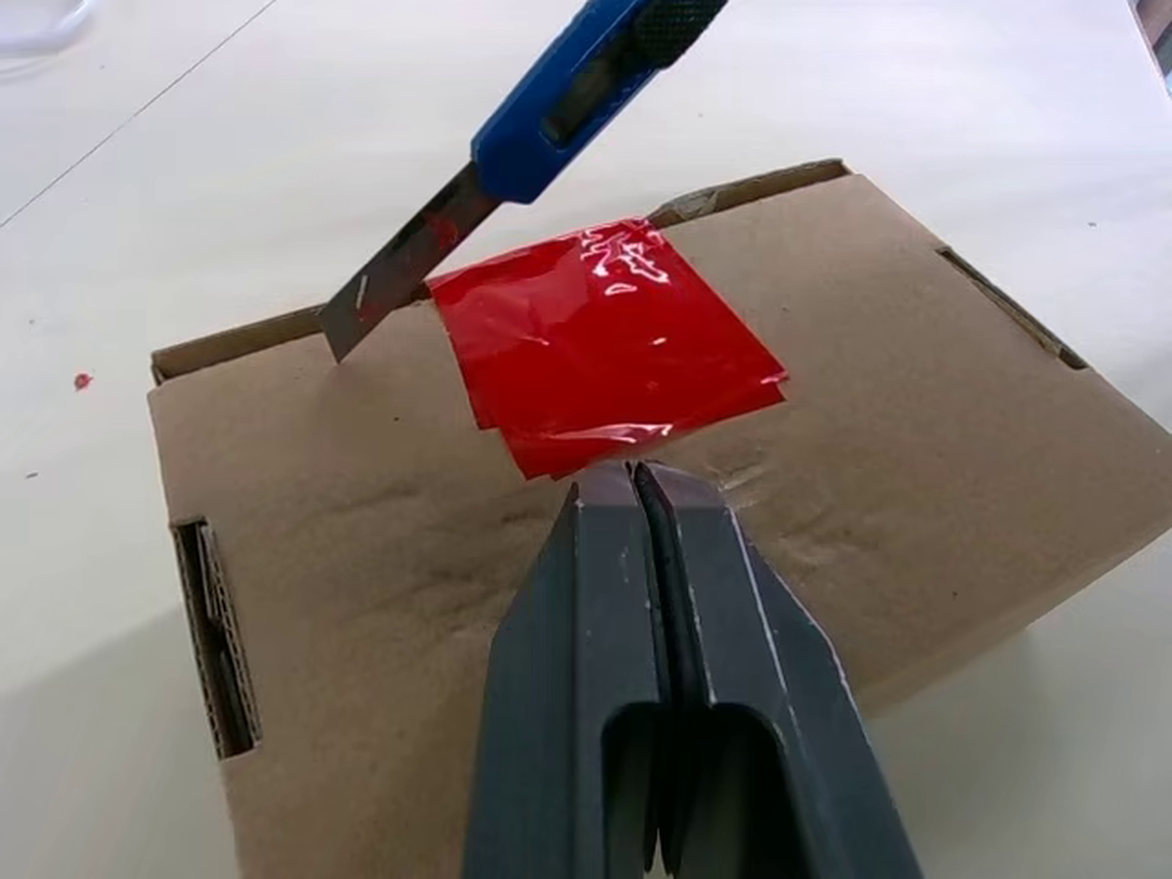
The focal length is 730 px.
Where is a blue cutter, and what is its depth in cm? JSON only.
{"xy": [619, 41], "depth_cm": 9.5}
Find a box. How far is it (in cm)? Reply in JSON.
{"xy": [949, 475], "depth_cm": 11.5}
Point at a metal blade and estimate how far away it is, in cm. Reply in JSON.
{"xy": [389, 282], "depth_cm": 12.3}
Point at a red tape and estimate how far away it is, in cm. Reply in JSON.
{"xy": [596, 347], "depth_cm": 13.3}
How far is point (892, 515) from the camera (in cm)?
11.0
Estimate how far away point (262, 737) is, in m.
0.086
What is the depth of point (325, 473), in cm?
11.3
